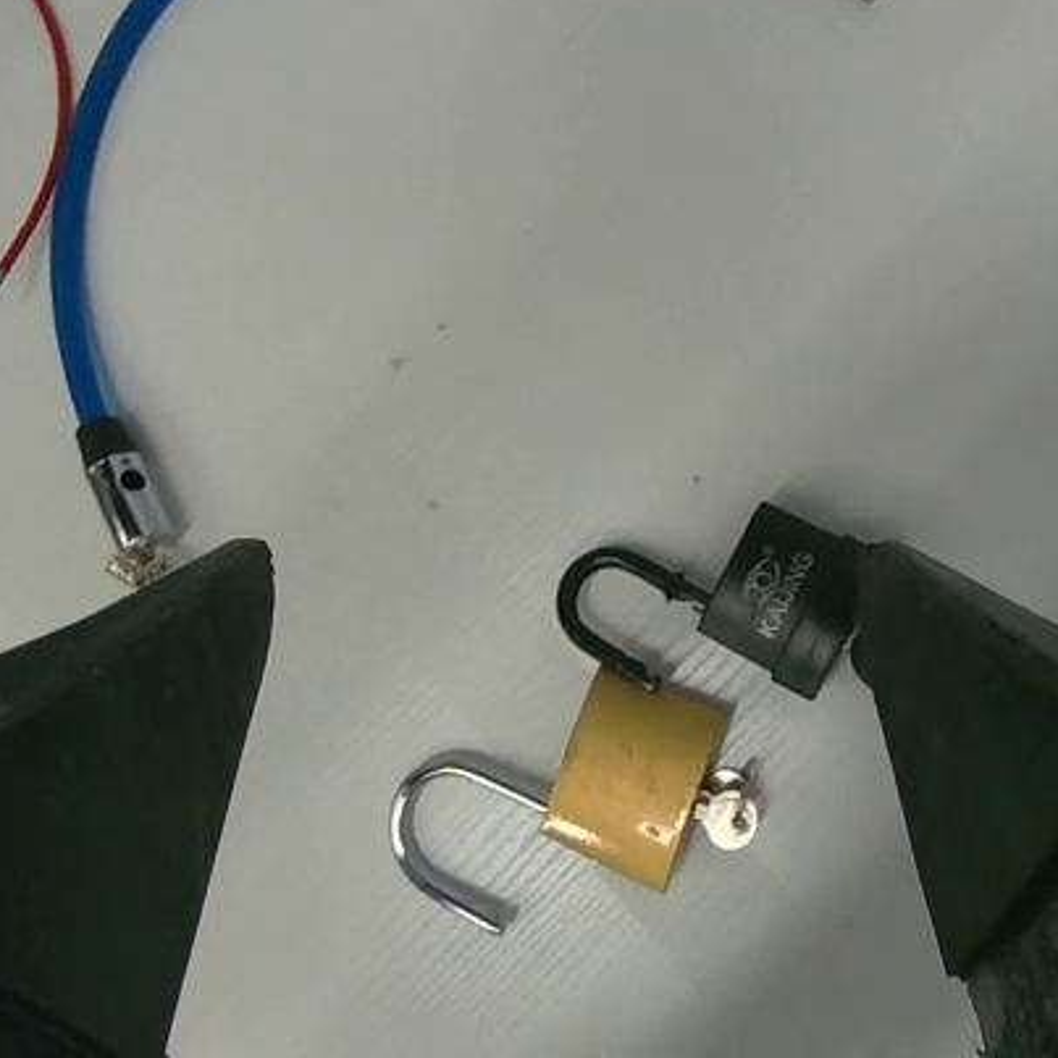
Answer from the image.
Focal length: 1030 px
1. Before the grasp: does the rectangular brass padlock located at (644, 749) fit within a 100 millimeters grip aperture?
Yes.
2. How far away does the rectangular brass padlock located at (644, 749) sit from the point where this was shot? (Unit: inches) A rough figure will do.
Approximately 14 inches.
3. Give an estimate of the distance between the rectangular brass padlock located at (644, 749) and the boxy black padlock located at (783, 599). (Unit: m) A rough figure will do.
Approximately 0.07 meters.
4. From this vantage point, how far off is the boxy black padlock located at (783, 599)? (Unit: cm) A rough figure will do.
Approximately 35 centimeters.
